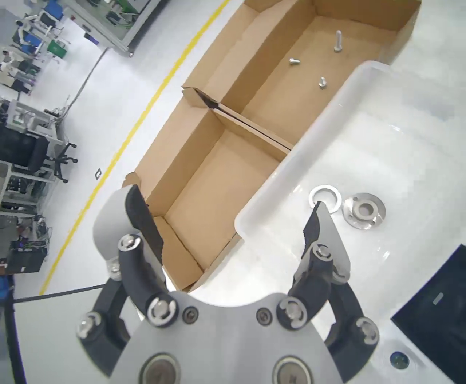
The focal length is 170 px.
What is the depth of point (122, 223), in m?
0.081
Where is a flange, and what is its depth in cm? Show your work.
Pixel: (364, 211)
Edges: (359, 193), (368, 229)
Size in the image = sqrt((368 - 359)^2 + (229 - 193)^2) = 37 px
Actual size: about 5.6 cm
Distance = focal length * actual size / size in the image = 170 * 5.6 / 37 = 25.7 cm
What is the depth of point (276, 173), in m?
0.249
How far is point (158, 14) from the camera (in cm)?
220.8
